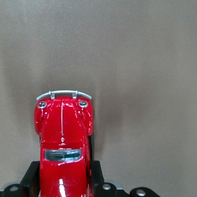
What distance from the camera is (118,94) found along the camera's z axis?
0.521 ft

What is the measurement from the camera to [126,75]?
0.157 m

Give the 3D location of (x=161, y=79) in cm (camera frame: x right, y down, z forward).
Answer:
(5.0, -1.5, 16.0)

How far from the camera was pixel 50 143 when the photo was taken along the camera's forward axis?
130mm

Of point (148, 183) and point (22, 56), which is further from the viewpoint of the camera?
point (148, 183)

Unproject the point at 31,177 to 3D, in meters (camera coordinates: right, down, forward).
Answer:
(-0.046, 0.056, 0.130)

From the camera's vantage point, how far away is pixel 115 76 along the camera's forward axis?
0.512 ft

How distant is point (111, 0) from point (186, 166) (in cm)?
15.1

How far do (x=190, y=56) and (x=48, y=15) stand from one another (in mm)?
115

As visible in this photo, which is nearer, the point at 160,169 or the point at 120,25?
the point at 120,25

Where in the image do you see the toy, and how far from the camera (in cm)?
(63, 132), 13.2 cm

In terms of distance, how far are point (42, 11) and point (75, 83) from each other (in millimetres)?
61

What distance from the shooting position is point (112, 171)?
6.69 inches

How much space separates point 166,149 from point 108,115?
59mm

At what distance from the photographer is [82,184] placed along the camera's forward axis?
0.133 metres

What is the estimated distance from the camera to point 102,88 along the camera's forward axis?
0.157 metres

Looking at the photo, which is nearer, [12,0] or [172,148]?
[12,0]

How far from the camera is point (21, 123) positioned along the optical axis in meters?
0.156
